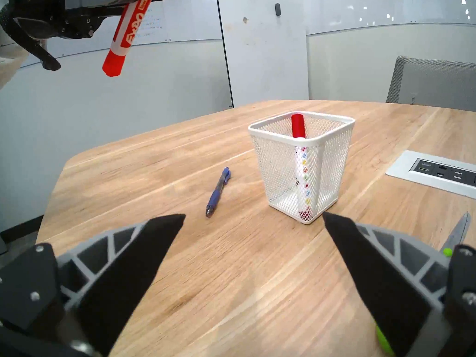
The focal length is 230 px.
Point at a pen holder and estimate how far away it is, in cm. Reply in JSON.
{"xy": [303, 173], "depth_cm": 22.6}
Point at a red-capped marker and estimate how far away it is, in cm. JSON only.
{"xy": [298, 126], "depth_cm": 29.6}
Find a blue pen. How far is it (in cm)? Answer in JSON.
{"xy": [217, 191], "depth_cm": 33.8}
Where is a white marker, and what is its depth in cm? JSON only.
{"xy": [134, 17], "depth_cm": 16.5}
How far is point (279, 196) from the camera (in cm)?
27.3
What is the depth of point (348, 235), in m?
0.09
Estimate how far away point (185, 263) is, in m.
0.23
